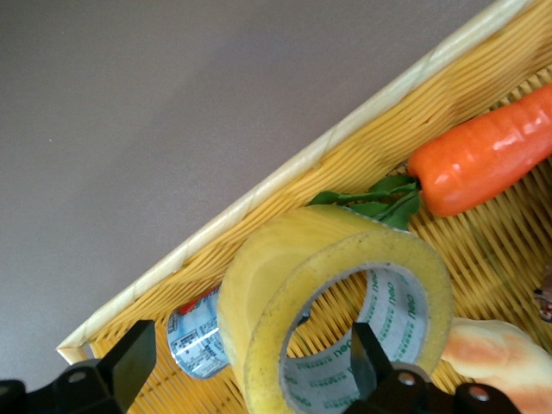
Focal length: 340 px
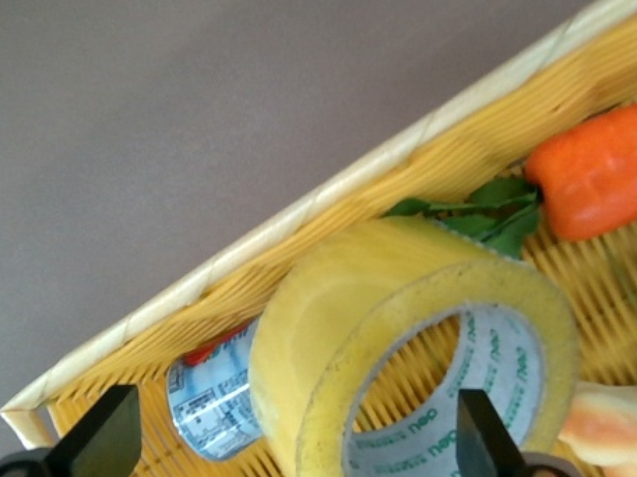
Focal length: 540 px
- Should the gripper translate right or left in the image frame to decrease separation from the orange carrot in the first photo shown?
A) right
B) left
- A
